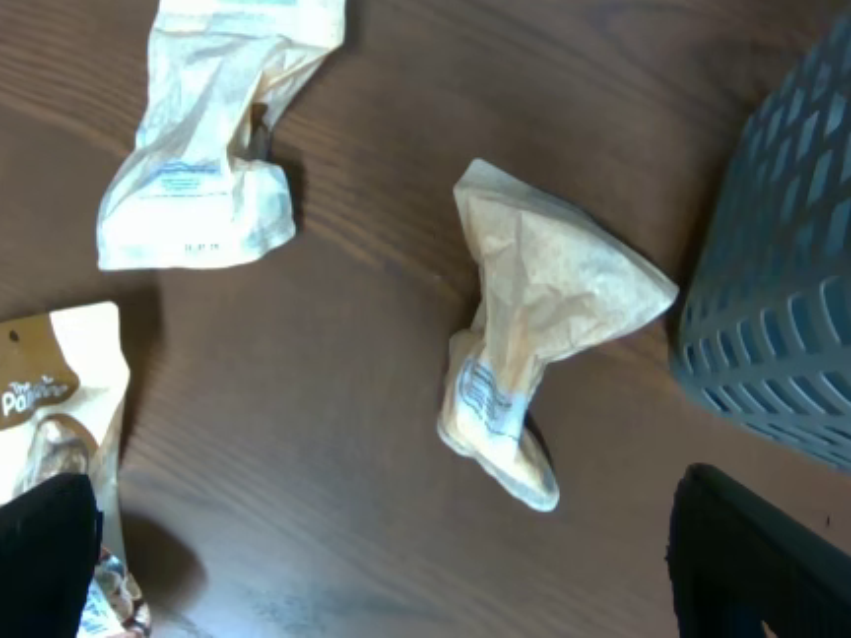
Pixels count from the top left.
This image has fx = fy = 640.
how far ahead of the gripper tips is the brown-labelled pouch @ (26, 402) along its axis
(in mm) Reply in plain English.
To be level with the brown-labelled pouch @ (26, 402), the gripper must still advance 251 mm.
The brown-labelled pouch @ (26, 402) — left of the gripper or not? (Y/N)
Y
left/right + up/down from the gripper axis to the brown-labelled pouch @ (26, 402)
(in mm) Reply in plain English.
To center the brown-labelled pouch @ (26, 402) on the tool axis, the gripper moves 196 mm to the left and 167 mm down.
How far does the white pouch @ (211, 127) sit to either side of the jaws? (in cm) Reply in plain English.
The left/right displacement of the white pouch @ (211, 127) relative to the tool tip is 8.2 cm to the left.
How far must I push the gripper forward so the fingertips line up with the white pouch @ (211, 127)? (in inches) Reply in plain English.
The fingertips would come level with the white pouch @ (211, 127) after a forward move of 12.9 in.
